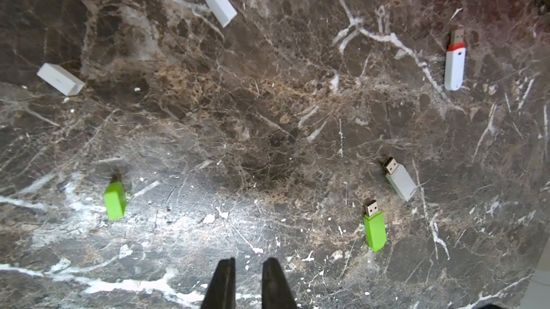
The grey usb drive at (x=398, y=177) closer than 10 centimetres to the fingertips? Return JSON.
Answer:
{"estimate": false}
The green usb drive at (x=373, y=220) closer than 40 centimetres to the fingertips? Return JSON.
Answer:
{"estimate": true}
